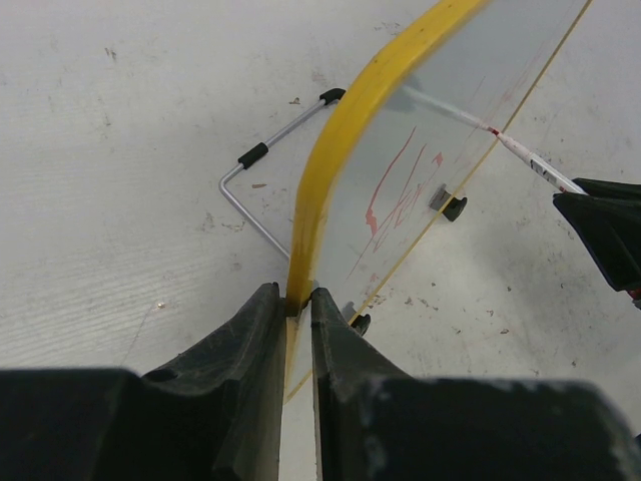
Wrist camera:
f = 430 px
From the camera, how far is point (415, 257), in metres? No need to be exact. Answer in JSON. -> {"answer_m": 0.41}
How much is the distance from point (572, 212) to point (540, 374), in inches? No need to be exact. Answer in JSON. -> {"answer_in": 8}
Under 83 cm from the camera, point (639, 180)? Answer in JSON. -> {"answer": true}
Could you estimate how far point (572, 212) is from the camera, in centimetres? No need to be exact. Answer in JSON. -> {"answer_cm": 33}
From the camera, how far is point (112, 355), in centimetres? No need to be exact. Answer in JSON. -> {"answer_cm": 29}
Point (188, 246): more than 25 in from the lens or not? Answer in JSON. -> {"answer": false}
